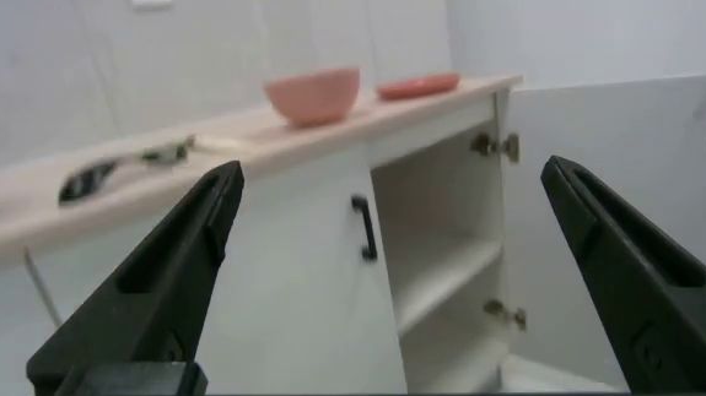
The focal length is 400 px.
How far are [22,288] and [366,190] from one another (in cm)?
39.4

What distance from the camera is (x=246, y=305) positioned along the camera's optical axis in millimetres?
486

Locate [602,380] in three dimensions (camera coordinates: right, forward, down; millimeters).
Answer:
(552, 870, 406)

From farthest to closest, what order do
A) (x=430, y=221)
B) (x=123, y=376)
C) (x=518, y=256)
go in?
(x=430, y=221), (x=518, y=256), (x=123, y=376)

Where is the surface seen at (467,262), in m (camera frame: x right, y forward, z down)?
(0.248, 0.871, 0.142)

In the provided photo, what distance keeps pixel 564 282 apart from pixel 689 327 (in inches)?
35.12

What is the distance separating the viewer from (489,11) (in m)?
1.30

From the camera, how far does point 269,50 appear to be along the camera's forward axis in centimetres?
111.7

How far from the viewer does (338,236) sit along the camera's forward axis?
56.8 cm

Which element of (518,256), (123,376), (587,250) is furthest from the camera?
(518,256)

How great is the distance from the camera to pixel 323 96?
0.56m

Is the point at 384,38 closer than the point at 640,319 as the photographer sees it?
No

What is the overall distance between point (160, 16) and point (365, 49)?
0.65 m

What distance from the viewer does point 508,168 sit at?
0.85 metres

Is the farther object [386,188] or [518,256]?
[386,188]

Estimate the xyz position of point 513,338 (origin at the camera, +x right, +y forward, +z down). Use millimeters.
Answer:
(397, 981, 350)

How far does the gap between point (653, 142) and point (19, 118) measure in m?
1.16

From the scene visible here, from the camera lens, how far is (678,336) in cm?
7.0

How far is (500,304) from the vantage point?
3.200 feet

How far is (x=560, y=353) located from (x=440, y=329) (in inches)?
11.54

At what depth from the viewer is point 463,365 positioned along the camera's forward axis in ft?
3.11

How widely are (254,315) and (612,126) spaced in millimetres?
677

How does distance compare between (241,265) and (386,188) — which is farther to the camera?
(386,188)
